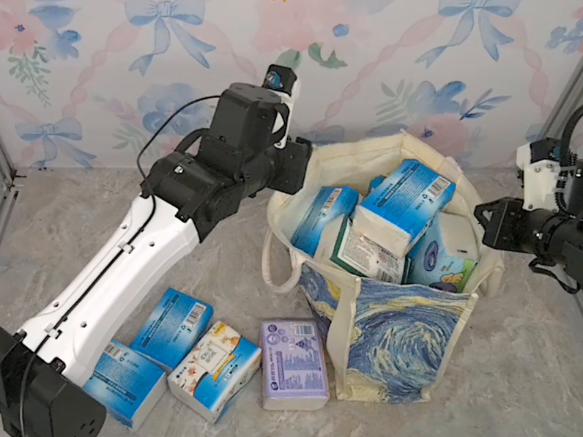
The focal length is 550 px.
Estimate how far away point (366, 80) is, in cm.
110.3
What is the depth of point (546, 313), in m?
1.012
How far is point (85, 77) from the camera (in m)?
1.086
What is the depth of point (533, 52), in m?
1.046
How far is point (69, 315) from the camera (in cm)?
47.3
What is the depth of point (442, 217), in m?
0.837
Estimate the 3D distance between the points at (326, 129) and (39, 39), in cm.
60.4
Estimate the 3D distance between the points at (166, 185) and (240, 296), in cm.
53.2
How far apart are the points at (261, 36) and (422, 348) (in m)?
0.621
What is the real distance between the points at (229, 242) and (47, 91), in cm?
48.3
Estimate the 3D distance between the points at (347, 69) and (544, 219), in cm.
53.6
